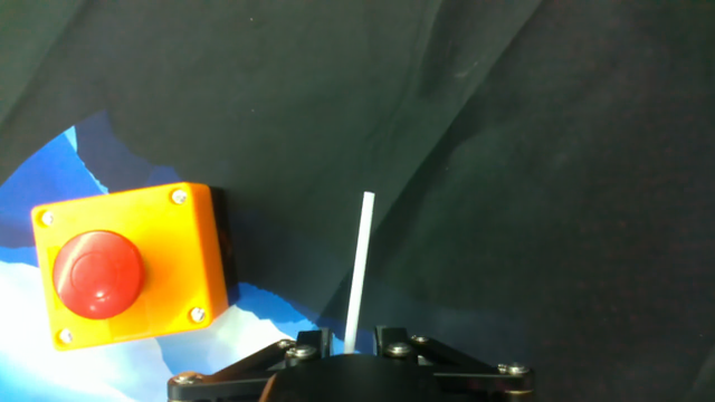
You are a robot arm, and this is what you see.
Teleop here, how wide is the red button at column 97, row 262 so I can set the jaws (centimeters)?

3.8 centimeters

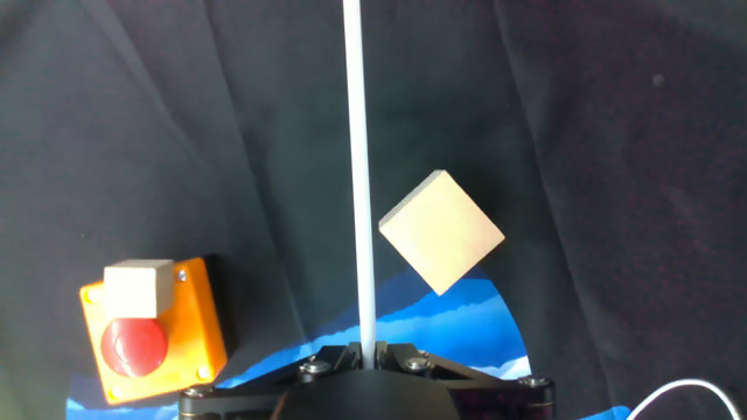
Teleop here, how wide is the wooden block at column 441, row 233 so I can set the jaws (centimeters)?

5.9 centimeters

